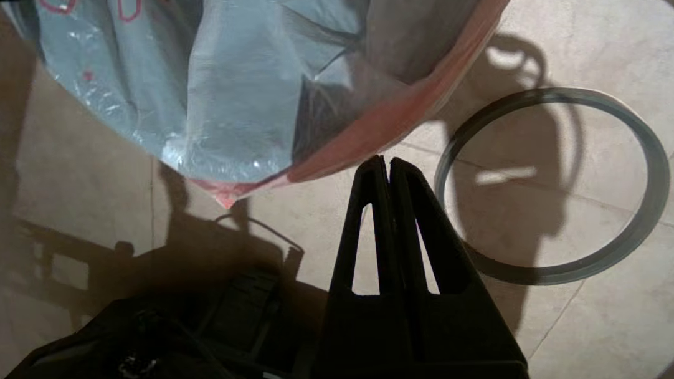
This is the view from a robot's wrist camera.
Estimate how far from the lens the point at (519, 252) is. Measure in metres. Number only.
0.510

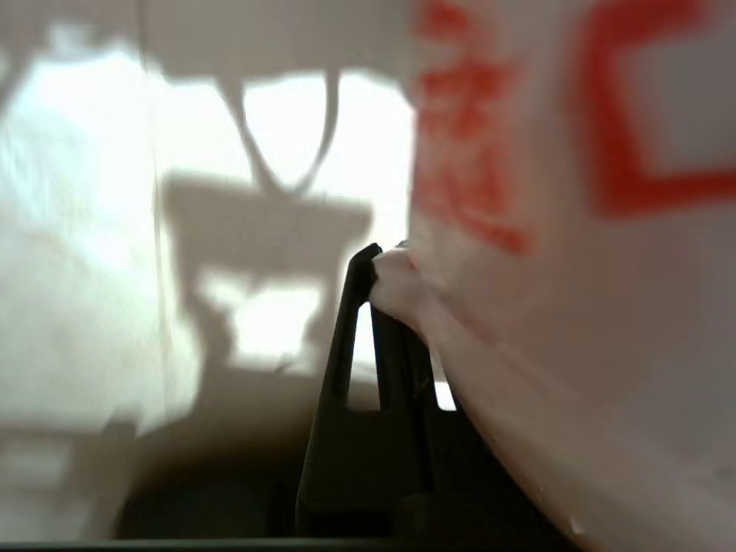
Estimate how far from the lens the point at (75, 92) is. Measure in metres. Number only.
0.290

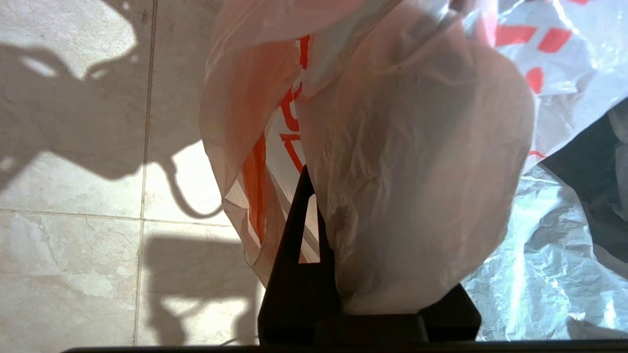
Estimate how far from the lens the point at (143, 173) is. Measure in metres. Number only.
0.312

